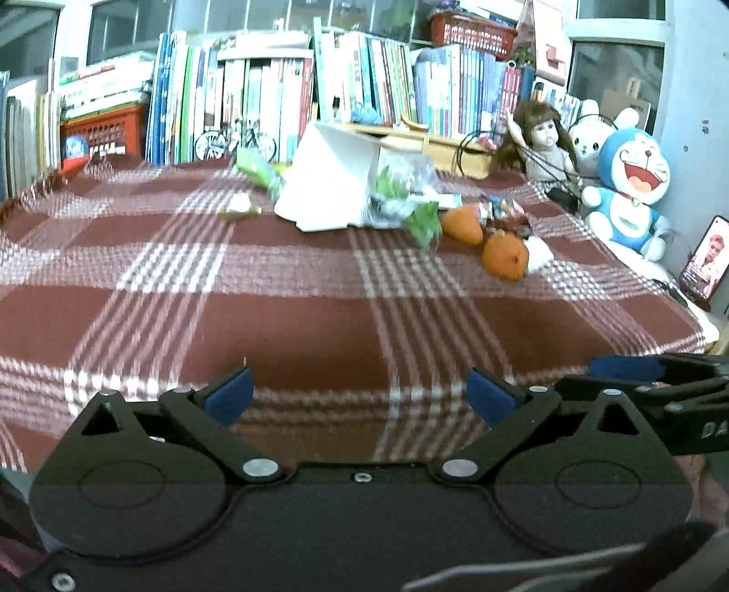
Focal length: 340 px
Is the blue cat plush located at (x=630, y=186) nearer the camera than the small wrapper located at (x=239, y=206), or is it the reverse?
The small wrapper
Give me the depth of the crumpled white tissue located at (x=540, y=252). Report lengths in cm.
About 31.4 cm
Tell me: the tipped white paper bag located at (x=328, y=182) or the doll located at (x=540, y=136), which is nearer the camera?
The tipped white paper bag
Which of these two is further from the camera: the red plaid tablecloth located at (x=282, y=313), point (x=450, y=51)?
Point (x=450, y=51)
